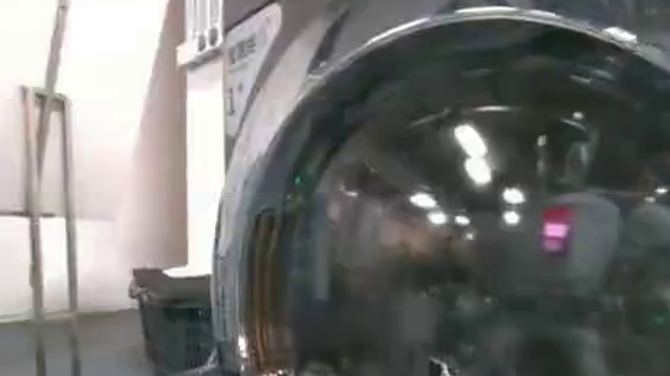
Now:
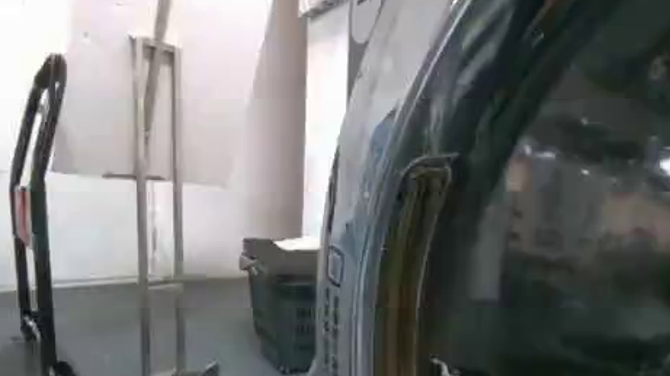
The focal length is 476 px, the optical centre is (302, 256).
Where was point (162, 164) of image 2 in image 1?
[54, 202]
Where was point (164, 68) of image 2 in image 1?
[55, 114]
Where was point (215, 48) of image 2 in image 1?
[103, 96]
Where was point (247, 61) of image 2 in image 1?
[133, 108]
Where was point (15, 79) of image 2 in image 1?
out of view
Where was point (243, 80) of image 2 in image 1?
[129, 125]
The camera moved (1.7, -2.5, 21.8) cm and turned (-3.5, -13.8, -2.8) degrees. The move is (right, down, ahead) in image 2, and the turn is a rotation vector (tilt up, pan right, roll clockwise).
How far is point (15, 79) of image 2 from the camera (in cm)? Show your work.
In image 1: out of view, so can't triangulate
Depth ≈ 264.2 cm
